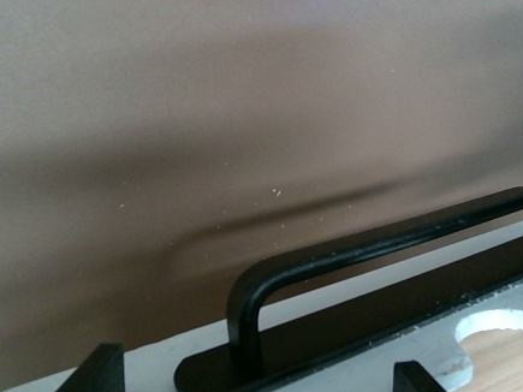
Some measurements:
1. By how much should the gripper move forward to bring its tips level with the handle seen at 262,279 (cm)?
Roughly 0.5 cm.
